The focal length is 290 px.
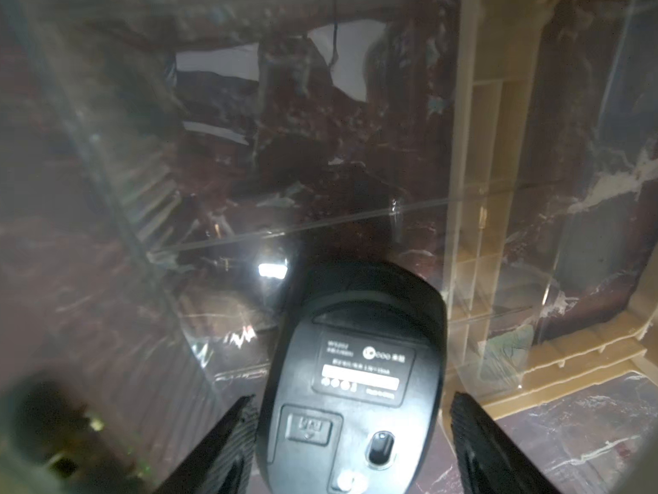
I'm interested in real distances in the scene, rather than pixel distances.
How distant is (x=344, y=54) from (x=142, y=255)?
89 mm

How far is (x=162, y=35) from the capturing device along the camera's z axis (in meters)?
0.08

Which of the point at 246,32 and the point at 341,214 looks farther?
the point at 341,214

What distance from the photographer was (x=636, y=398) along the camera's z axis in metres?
0.23

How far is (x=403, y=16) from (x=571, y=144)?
0.09 metres

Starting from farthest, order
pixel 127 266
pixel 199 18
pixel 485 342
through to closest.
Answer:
pixel 485 342, pixel 127 266, pixel 199 18

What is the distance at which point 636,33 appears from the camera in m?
0.09

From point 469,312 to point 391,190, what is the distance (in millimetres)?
80

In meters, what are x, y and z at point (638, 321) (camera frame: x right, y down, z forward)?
(0.201, 0.045, 0.168)

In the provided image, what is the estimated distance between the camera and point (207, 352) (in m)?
0.12

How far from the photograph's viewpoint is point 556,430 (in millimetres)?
225

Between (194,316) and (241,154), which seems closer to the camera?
(241,154)

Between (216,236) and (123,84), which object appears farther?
(216,236)

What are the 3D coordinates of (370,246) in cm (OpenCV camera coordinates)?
(1.7, 0.0, 11.5)

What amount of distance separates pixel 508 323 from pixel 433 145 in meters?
0.11

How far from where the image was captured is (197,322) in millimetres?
117

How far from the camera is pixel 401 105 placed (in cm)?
9.3

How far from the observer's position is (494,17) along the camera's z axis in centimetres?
8.6

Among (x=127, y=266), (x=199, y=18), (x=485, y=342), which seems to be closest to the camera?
(x=199, y=18)

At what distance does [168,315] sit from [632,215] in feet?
0.72

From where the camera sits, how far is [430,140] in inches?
3.93

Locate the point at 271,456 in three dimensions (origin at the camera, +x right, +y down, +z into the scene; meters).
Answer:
(-0.018, 0.063, 0.094)

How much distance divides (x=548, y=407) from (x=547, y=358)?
70 millimetres
